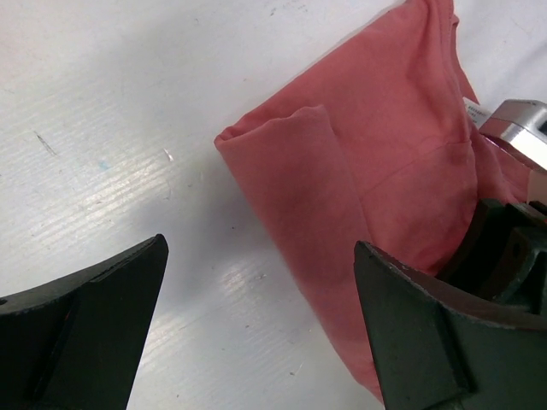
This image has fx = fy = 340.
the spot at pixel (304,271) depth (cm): 21
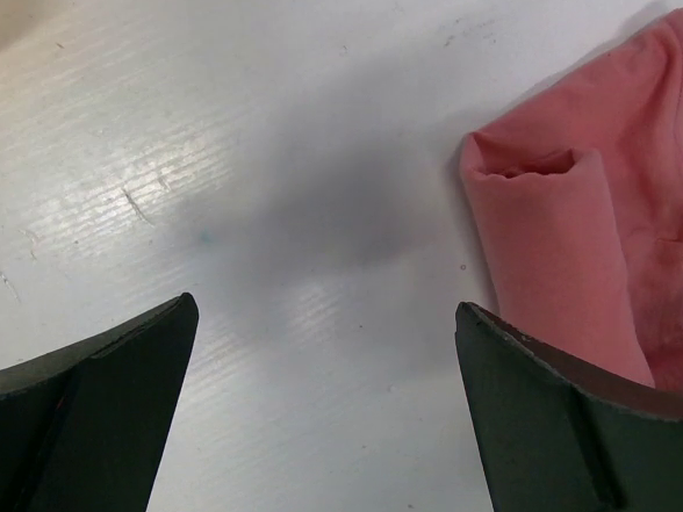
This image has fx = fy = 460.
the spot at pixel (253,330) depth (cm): 22
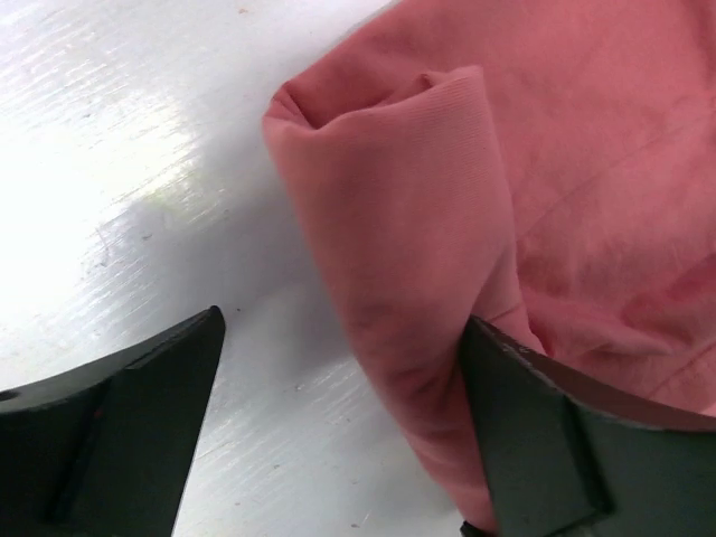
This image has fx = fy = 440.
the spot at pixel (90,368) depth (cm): 9
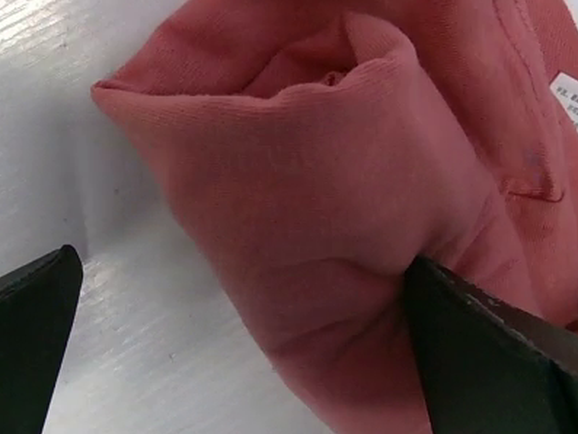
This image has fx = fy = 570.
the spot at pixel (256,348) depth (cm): 18
